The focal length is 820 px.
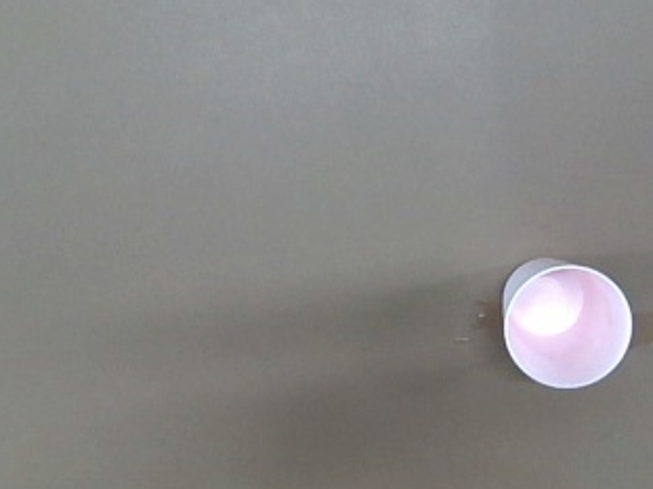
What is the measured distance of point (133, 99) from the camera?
0.56 m

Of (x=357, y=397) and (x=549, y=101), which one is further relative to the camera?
(x=357, y=397)

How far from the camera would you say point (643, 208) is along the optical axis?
0.55 meters

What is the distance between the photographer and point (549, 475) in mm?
584

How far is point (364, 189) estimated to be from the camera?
561 millimetres

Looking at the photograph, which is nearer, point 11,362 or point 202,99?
point 202,99

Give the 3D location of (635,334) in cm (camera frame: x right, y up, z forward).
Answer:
(21.8, -6.4, 56.4)

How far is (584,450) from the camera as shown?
1.901ft

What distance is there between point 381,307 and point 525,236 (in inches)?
4.43

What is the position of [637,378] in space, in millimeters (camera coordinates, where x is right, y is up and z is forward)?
(222, -96, 569)

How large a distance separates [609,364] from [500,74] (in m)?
0.20

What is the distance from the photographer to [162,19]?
0.55 m

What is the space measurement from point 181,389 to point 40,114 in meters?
0.22

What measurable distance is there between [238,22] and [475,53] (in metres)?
0.16

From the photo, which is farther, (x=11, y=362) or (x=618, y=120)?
(x=11, y=362)

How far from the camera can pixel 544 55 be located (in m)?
0.54

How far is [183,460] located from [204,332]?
98mm

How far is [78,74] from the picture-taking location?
0.56 meters

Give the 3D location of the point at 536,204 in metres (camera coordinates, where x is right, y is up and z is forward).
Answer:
(0.145, 0.027, 0.554)

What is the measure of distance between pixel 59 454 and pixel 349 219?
27.5cm

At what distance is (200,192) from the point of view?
1.865 ft
